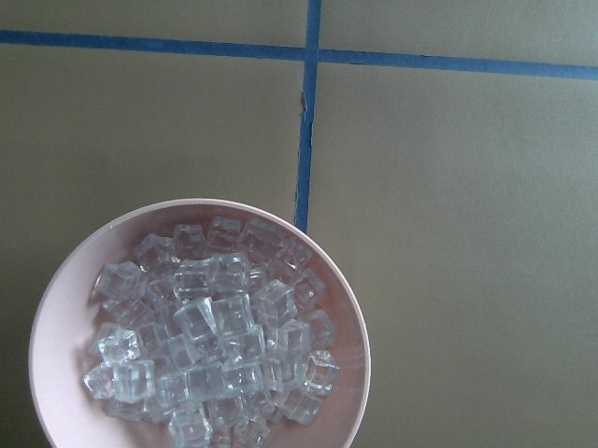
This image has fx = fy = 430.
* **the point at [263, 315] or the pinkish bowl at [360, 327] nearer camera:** The pinkish bowl at [360, 327]
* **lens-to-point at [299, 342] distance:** 293 millimeters
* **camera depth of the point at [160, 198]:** 347 millimeters
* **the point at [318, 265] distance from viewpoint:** 282 millimeters
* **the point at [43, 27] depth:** 336 millimeters
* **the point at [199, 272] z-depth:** 300 millimeters
